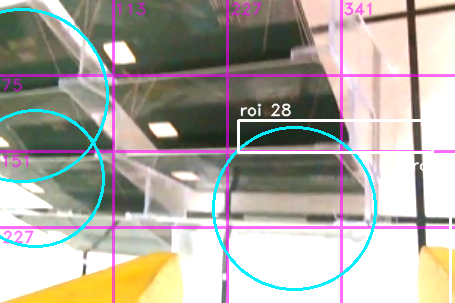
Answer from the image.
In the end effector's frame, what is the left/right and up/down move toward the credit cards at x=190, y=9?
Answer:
Left 3.4 cm / up 4.0 cm.
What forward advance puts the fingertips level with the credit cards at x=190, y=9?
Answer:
7.1 cm.
